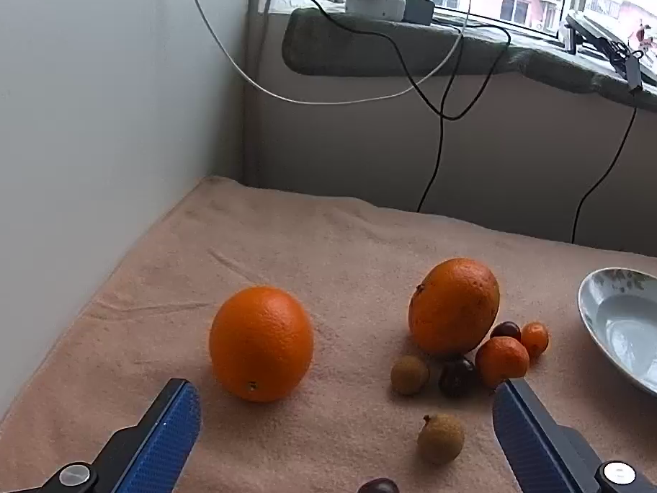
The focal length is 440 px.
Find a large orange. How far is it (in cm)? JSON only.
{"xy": [261, 333], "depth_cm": 23.5}
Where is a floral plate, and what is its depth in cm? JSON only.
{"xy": [653, 333], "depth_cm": 34.1}
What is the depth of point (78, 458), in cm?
19.7
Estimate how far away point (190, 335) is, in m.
0.295
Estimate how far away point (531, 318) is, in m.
0.350
